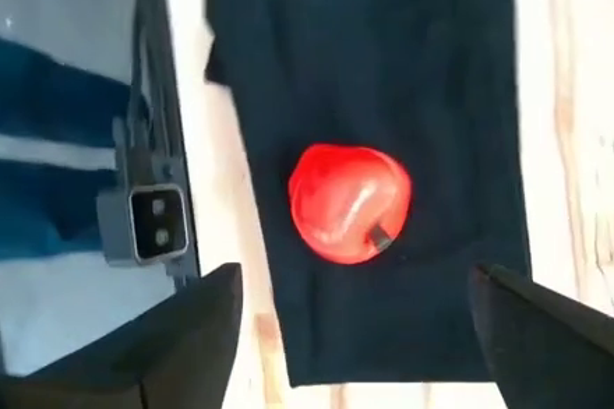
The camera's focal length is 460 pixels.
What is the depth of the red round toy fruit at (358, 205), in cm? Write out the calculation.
Physical size ≈ 5.6 cm
Edge pixels: (290, 200), (407, 209)
Size in pixels = sqrt((407 - 290)^2 + (209 - 200)^2) = 117 px
Depth = focal length * physical size / size in pixels = 460 * 5.6 / 117 = 22.0 cm
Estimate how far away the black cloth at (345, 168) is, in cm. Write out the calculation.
Physical size ≈ 13.7 cm
Edge pixels: (252, 174), (518, 158)
Size in pixels = sqrt((518 - 252)^2 + (174 - 158)^2) = 266 px
Depth = focal length * physical size / size in pixels = 460 * 13.7 / 266 = 23.7 cm
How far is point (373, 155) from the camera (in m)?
0.210
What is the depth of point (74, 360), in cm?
6.2
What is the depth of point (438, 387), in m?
0.250
